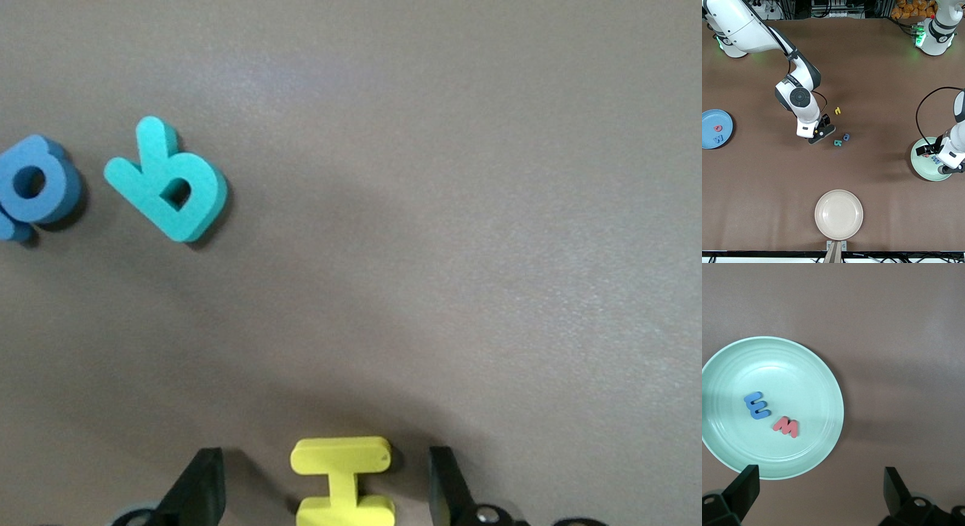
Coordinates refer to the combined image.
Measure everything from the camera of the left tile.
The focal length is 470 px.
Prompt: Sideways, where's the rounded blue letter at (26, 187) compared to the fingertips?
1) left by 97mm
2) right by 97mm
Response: 1)

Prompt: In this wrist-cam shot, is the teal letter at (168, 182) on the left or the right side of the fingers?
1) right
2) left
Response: 2)

